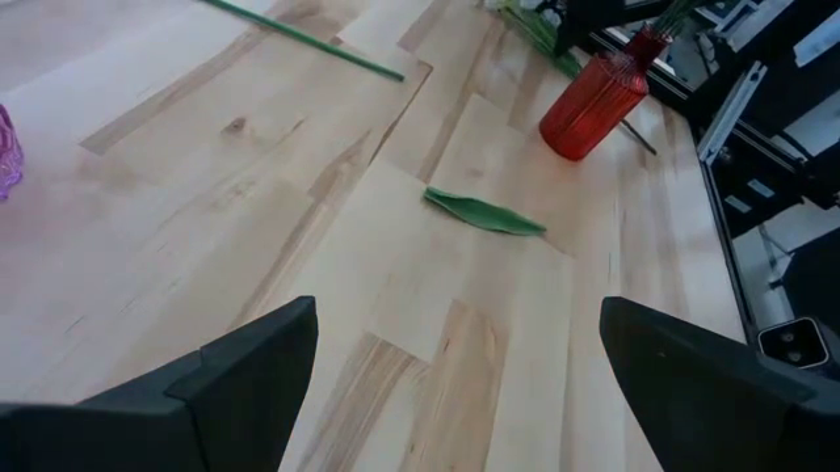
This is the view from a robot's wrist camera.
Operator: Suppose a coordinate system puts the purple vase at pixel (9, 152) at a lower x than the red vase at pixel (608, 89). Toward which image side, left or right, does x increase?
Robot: Right
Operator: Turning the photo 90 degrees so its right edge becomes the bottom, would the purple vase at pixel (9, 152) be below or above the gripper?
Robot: Above
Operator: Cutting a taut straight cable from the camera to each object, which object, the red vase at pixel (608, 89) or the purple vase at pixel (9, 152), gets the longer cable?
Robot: The red vase
